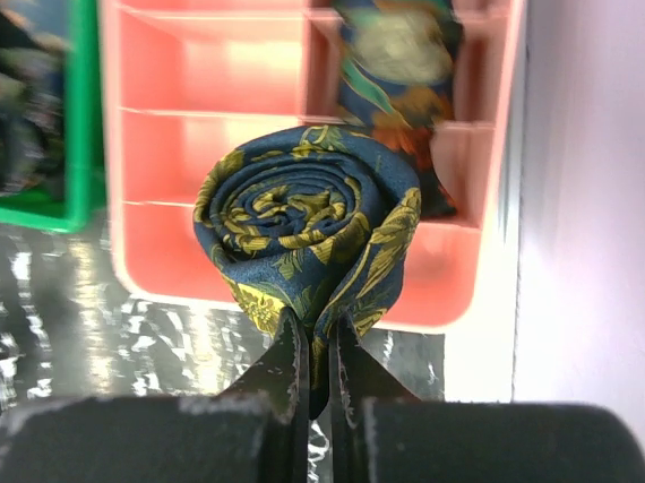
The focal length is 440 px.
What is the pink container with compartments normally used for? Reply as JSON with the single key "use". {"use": "sorting and storing small items"}
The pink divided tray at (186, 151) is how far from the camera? It's 0.358 m away.
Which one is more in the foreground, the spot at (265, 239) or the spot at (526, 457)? The spot at (526, 457) is the nearer one.
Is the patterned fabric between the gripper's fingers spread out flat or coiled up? Coiled up
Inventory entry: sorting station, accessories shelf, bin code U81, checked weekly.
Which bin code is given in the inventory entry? U81
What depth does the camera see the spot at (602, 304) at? About 0.301 m.
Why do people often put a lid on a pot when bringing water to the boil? A lid traps heat and steam, so the water boils sooner and less energy is used.
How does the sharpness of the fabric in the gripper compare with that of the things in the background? The fabric in the gripper is fairly sharp, while the background is blurrier.
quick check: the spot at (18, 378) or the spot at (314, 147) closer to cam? The spot at (314, 147) is closer.
